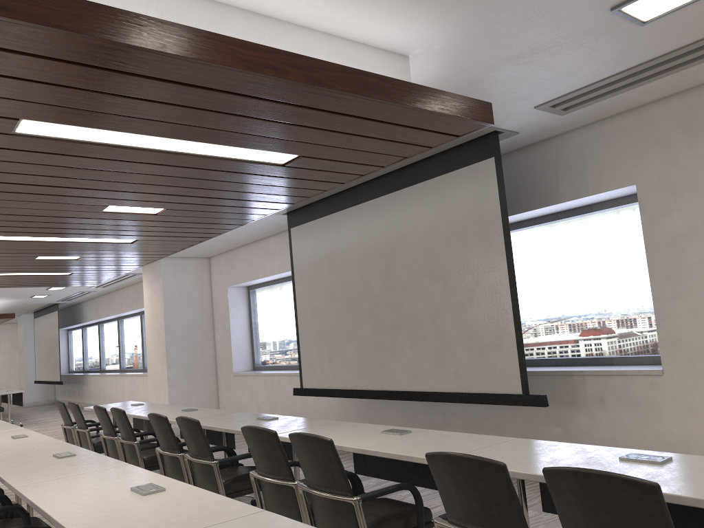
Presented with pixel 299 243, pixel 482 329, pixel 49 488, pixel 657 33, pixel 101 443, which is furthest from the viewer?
pixel 299 243

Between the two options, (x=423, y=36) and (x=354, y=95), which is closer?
(x=354, y=95)

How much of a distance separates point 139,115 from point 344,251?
3.95 metres

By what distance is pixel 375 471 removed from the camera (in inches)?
158

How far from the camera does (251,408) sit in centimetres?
951

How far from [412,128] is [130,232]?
3189 mm

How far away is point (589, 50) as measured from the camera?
142 inches

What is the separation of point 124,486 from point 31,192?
2063mm

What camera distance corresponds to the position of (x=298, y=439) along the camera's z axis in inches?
119

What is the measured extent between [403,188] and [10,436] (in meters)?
4.12

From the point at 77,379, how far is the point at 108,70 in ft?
56.6

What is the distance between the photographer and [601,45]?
11.7ft

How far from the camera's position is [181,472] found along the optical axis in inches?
176

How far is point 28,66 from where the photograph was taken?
87.4 inches

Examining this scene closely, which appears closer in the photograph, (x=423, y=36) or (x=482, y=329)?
(x=423, y=36)

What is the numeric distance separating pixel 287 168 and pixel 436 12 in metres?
1.34

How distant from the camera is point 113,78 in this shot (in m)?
2.37

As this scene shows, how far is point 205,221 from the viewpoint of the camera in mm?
5275

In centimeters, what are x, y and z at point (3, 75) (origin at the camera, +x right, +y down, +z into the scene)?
(-131, -71, 229)

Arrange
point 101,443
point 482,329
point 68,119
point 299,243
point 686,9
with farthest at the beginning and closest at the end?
point 299,243, point 101,443, point 482,329, point 686,9, point 68,119

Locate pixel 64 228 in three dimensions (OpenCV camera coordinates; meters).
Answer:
(-2.38, -0.30, 5.05)

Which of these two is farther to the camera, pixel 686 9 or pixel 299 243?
pixel 299 243

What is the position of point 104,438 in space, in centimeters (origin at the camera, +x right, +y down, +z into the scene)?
(-242, 171, 596)
